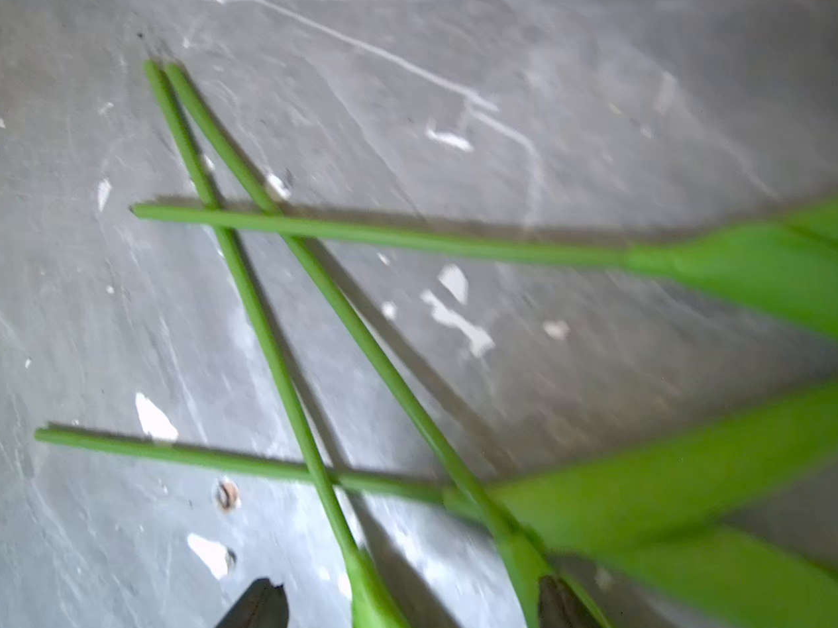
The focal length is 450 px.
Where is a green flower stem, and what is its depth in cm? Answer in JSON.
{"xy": [577, 256], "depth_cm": 12.1}
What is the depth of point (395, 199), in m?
0.135
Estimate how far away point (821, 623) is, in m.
0.098
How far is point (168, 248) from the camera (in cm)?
15.8
